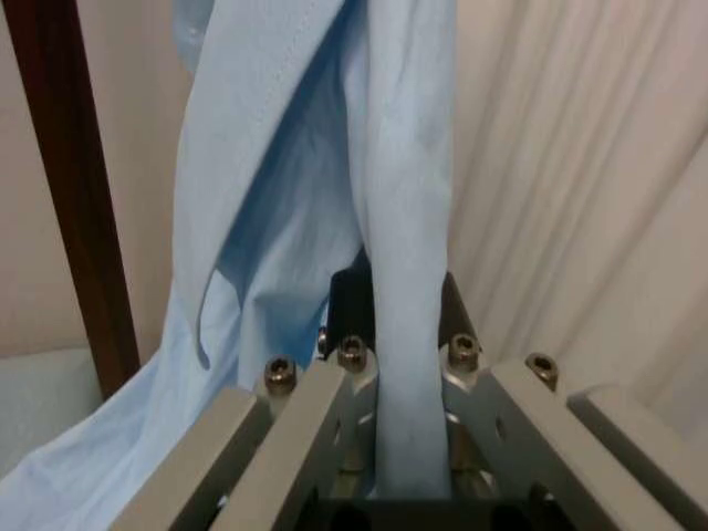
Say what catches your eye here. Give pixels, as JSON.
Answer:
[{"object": "cream curtain", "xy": [575, 221]}]

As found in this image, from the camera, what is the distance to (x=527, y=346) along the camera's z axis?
400 millimetres

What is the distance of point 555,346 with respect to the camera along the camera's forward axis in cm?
37.2
